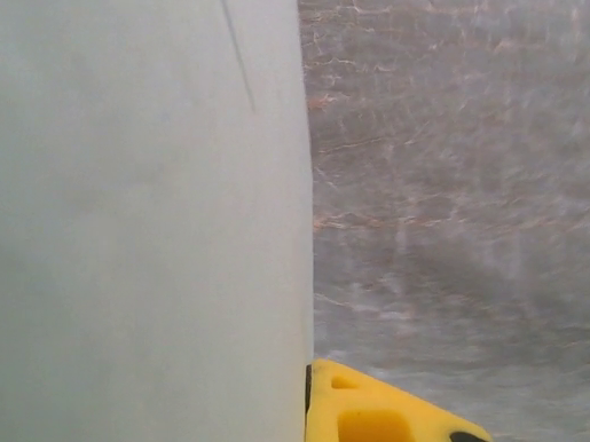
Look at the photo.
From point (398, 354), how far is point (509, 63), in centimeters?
23.0 centimeters.
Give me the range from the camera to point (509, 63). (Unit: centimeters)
32.7 centimeters.
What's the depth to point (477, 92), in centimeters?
32.1 centimeters.
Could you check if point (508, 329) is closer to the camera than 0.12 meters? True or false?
False.
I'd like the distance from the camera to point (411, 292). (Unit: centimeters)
27.0 centimeters.
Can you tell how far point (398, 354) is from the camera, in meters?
0.257 meters.
